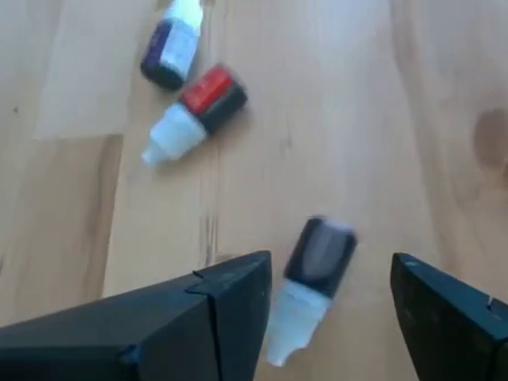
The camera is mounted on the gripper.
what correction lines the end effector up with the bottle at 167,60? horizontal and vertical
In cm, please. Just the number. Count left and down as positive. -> (+6.5, -5.8)
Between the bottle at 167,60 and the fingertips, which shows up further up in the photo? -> the bottle at 167,60
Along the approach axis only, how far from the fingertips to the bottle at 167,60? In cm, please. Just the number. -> 6.2
